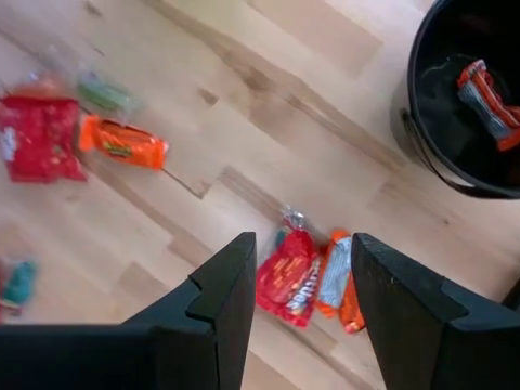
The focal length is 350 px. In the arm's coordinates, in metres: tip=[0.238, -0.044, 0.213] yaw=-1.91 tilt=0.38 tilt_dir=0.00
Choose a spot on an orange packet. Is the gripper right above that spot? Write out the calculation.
Orange packet: at (126, 142)
Going straight down, the gripper lands at: (322, 211)
Offset right in the picture ≈ -0.178 m
Offset up in the picture ≈ 0.063 m
Picture right, in the arm's axes = (cos(yaw), sin(yaw)) = (cos(-1.91), sin(-1.91)) = (-0.333, -0.943)
Picture up, in the arm's axes = (-sin(yaw), cos(yaw)) = (0.943, -0.333)
Move = offset right × picture right + offset up × picture up = -0.178 × (-0.333, -0.943) + 0.063 × (0.943, -0.333) = (0.119, 0.147) m
New position = tip + move = (0.238, -0.044) + (0.119, 0.147) = (0.357, 0.103) m
Length of the move = √(0.119² + 0.147²) = 0.189 m
Lined up (within 0.02 m)? 0.189 ≥ 0.02, so no
